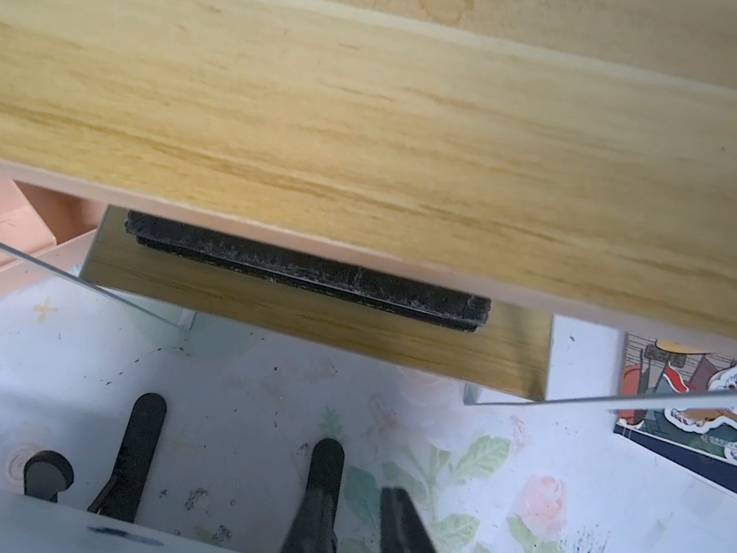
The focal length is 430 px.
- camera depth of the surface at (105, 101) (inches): 3.8
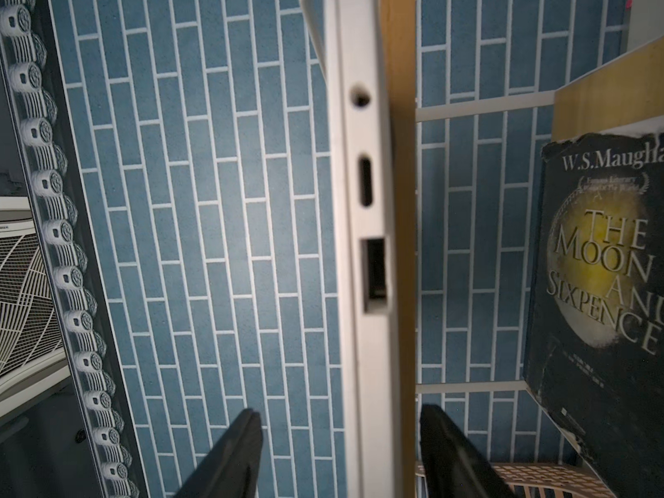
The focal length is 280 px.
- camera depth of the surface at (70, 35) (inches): 18.2
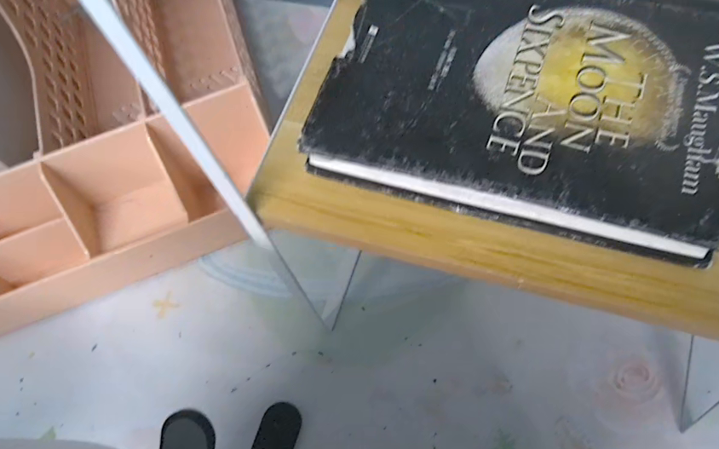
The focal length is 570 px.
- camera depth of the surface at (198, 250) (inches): 20.3
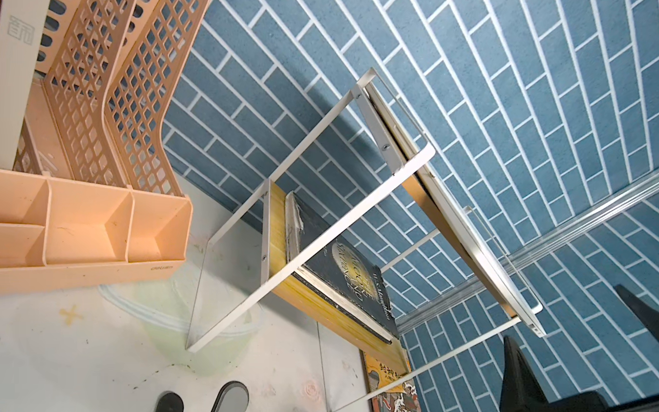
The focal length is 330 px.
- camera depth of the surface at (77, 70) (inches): 16.8
